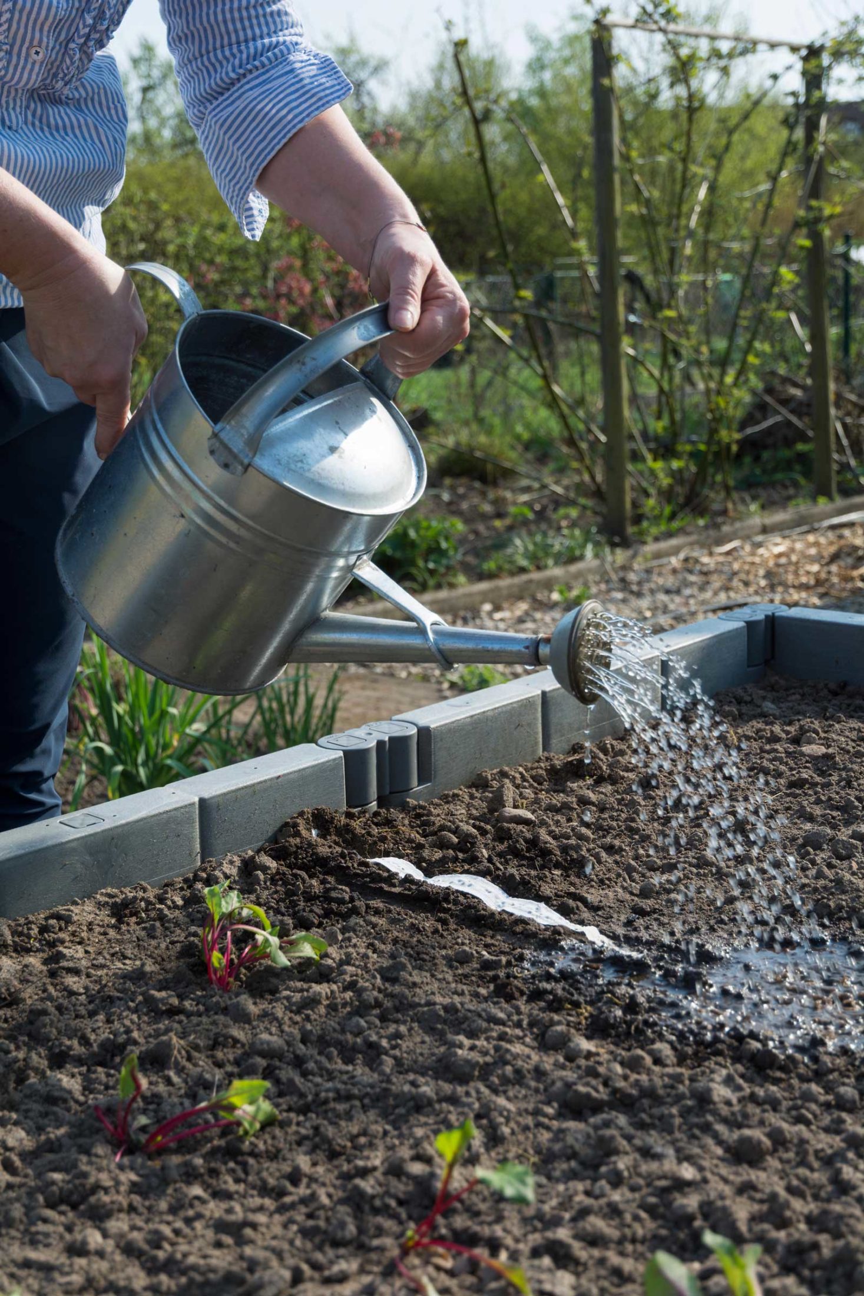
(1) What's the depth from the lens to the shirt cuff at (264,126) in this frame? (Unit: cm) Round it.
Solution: Roughly 153 cm from the viewpoint.
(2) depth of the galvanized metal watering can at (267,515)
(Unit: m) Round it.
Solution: Approximately 1.34 m.
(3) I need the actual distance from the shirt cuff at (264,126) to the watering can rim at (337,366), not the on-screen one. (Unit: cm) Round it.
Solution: I'd say 22 cm.
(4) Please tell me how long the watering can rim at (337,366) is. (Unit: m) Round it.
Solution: close to 0.22 m
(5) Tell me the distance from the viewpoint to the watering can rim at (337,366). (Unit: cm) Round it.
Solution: Looks like 147 cm.
